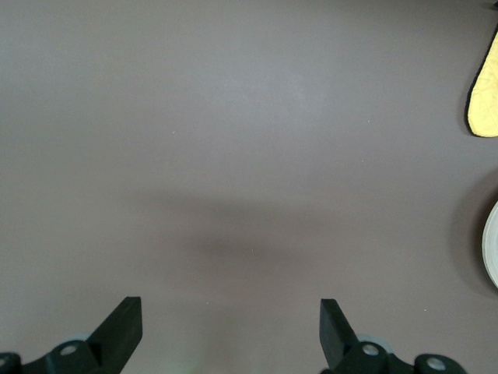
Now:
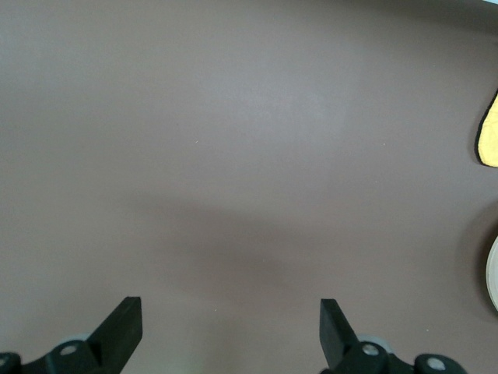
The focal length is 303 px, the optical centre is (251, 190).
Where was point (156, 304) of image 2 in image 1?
[146, 300]
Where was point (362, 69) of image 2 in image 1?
[340, 43]
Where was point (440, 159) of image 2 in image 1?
[429, 133]
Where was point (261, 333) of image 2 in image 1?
[255, 323]
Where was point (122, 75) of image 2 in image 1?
[91, 68]
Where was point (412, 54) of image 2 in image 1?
[393, 23]
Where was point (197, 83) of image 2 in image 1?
[169, 71]
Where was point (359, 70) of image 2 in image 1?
[338, 44]
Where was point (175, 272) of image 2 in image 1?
[163, 267]
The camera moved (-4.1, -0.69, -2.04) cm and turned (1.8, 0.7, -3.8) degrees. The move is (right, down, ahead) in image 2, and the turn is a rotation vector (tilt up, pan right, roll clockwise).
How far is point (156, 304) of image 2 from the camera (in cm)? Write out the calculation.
Same point in image 1: (146, 300)
Lens distortion: small
Corrected for the turn = (146, 300) rotated by (-1.8, -0.7, 3.8) degrees = (133, 304)
Parallax in x = 133 − 156 = -23 px
Pixels from centre = 133 − 251 = -118 px
Depth = (focal length × move right − pixels from centre × move ahead) / parallax = (303 × (-4.1) − (-118) × (-2.04)) / (-23) = (-1242.3 − 240.72) / (-23) = -1483.02 / (-23) = 64.5 cm
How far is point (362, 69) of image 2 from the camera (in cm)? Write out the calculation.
Same point in image 1: (340, 43)
Lens distortion: small
Corrected for the turn = (340, 43) rotated by (-1.8, -0.7, 3.8) degrees = (344, 61)
Parallax in x = 344 − 362 = -18 px
Pixels from centre = 344 − 251 = 93 px
Depth = (focal length × move right − pixels from centre × move ahead) / parallax = (303 × (-4.1) − 93 × (-2.04)) / (-18) = (-1242.3 − (-189.72)) / (-18) = -1052.58 / (-18) = 58.5 cm
